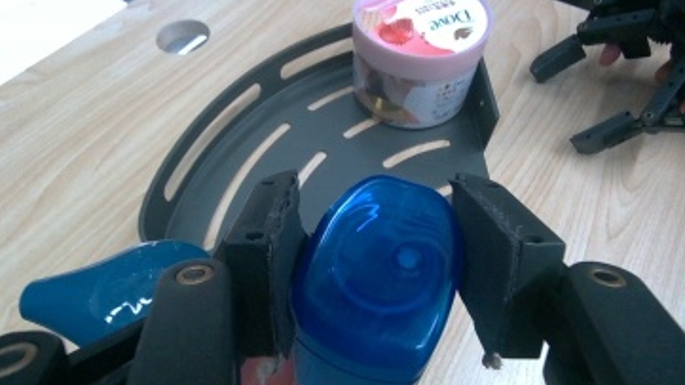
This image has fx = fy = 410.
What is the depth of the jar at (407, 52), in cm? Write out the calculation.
Real size ≈ 8.5 cm
Endpoints: (355, 52), (482, 52)
Size in pixels = 482 - 355 = 127 px
Depth = focal length * real size / size in pixels = 410 * 8.5 / 127 = 27.4 cm
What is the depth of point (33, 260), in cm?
26.5
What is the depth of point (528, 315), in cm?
7.8
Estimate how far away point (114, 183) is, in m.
0.30
